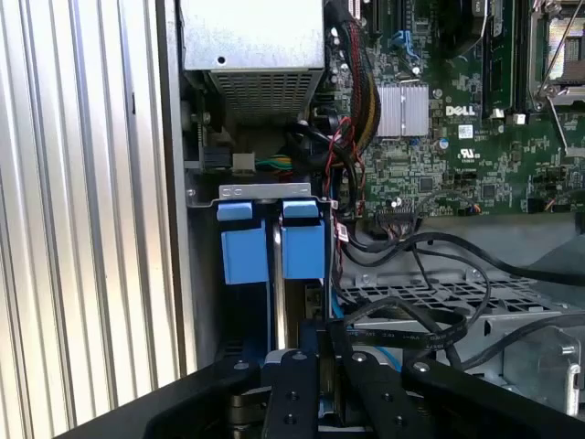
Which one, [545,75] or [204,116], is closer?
[204,116]

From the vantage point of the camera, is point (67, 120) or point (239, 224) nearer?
point (239, 224)

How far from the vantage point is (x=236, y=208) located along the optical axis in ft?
0.557

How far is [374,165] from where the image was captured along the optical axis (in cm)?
31.3

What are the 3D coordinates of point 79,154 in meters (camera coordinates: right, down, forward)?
(-0.186, -0.062, 0.314)

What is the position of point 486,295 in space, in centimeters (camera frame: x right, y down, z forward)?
(13.6, 5.0, 25.1)

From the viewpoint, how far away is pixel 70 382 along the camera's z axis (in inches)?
12.92

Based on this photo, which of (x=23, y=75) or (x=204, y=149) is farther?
(x=23, y=75)

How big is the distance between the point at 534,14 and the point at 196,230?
34.2 cm

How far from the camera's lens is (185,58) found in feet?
0.514

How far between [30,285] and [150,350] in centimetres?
12.0

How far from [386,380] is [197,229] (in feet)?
0.374

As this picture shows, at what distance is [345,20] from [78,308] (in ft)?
1.056

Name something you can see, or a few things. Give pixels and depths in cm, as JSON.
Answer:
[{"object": "power-supply box", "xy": [253, 55], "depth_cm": 15.8}, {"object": "disk", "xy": [303, 252], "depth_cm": 17.8}]

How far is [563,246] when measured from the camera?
27.2cm

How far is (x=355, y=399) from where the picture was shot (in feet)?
0.294

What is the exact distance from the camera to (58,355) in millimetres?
325

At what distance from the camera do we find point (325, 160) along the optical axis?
0.256 metres
